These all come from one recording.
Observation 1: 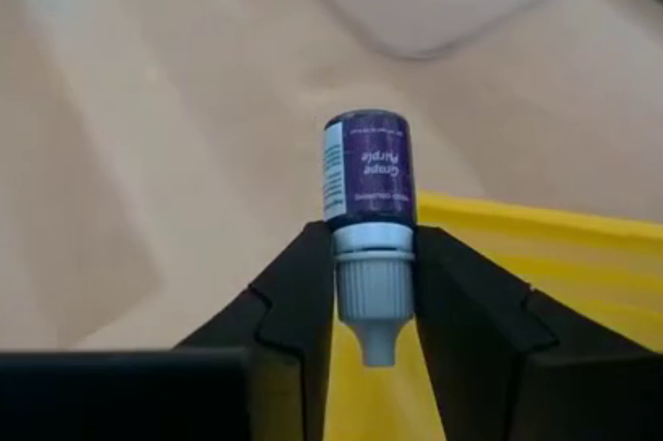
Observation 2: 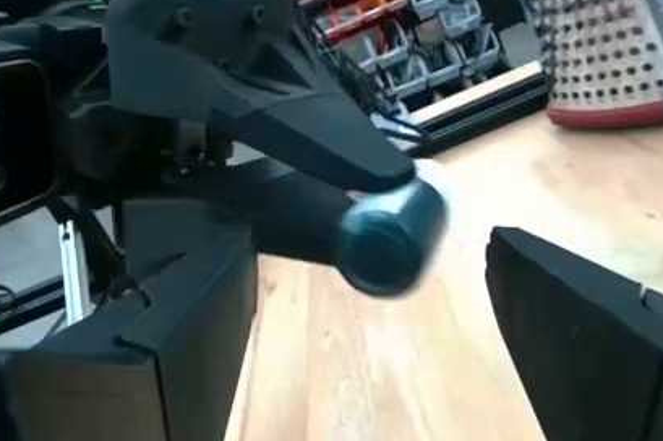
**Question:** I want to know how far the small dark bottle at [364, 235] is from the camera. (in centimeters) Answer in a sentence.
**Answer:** Its depth is about 10.3cm.

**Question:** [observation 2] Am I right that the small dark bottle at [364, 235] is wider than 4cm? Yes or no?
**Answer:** No.

